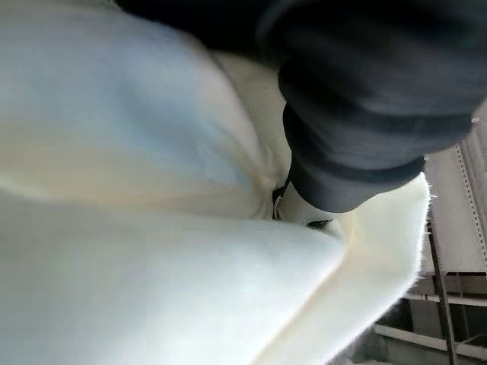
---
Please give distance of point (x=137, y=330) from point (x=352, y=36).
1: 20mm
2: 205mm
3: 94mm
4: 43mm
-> 3: 94mm
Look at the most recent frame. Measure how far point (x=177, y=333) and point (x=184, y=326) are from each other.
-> 3mm
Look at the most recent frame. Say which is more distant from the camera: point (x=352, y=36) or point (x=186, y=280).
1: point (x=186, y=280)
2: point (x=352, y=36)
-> 1: point (x=186, y=280)
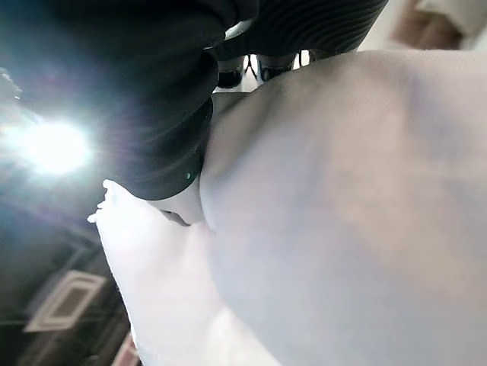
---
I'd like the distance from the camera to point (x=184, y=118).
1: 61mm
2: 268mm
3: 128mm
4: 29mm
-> 1: 61mm
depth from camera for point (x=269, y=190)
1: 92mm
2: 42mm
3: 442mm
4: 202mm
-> 1: 92mm
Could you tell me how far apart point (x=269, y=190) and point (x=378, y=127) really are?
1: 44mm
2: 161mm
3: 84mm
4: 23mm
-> 1: 44mm
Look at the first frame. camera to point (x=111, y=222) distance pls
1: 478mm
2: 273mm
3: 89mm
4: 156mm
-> 3: 89mm
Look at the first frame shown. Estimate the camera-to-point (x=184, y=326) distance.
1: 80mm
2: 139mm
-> 1: 80mm
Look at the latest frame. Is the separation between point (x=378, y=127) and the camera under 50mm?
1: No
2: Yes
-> 1: No
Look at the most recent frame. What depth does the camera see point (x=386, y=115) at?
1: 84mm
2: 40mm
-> 1: 84mm
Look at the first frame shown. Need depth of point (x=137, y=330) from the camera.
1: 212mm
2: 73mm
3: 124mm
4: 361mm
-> 2: 73mm
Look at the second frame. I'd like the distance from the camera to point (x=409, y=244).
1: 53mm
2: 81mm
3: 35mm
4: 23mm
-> 2: 81mm
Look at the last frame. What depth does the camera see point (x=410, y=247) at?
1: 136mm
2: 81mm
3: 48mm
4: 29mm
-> 2: 81mm
